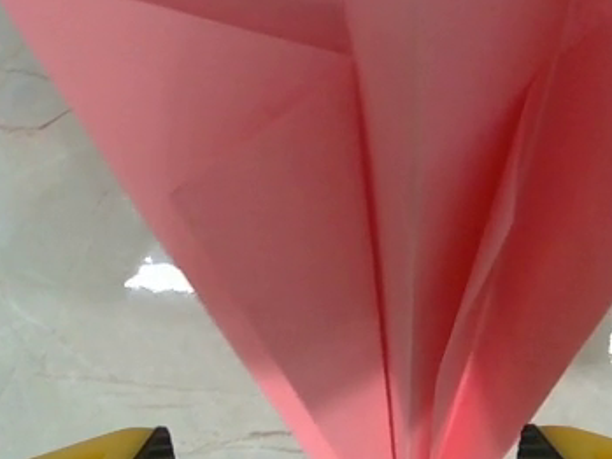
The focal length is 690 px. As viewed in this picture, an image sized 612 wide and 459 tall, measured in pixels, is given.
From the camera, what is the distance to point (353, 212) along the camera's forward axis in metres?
0.114

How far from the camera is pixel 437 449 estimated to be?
11.5cm

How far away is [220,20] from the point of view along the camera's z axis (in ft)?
0.365

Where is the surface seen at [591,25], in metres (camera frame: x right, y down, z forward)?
(0.042, -0.030, 0.098)

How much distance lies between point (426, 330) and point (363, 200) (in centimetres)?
2.3

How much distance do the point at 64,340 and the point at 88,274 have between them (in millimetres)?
16

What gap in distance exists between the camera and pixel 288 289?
0.396 ft

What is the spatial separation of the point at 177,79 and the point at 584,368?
86mm

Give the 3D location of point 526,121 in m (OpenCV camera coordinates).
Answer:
(0.033, -0.016, 0.101)

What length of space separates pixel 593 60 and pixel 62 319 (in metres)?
0.108

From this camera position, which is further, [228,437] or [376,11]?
[228,437]

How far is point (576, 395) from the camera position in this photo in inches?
4.79

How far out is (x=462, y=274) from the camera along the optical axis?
0.349 feet

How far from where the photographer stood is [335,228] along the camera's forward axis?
0.379ft

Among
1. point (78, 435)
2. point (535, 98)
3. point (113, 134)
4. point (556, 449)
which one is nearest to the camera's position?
point (556, 449)

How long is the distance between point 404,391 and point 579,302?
31mm

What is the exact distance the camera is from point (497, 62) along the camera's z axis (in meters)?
0.098

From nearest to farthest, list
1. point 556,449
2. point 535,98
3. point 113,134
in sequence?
point 556,449, point 535,98, point 113,134

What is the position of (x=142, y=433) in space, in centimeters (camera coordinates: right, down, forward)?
(-2.0, 2.6, 8.8)

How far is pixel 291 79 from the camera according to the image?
11.1 cm

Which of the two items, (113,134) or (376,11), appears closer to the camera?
(376,11)

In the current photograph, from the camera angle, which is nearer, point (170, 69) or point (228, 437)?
point (170, 69)
